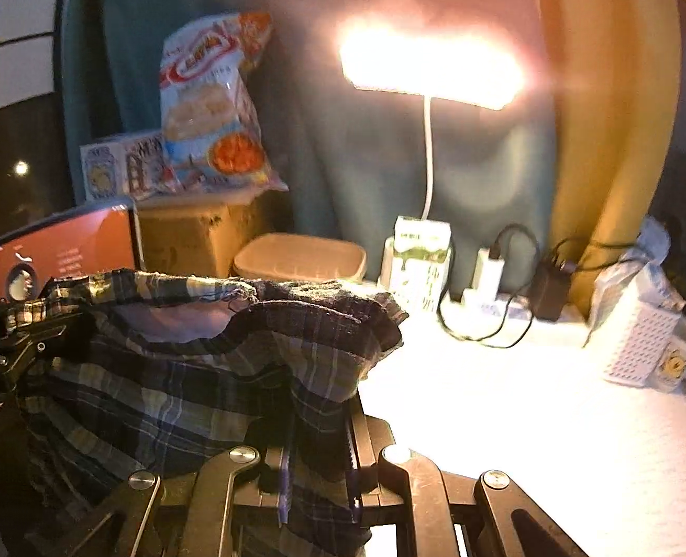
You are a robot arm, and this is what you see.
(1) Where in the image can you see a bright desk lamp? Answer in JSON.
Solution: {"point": [430, 73]}
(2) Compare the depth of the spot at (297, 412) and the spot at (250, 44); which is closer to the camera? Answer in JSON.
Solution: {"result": "spot at (297, 412)"}
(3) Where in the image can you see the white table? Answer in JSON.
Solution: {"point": [556, 450]}
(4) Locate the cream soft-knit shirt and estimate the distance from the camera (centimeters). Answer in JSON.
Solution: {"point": null, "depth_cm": null}
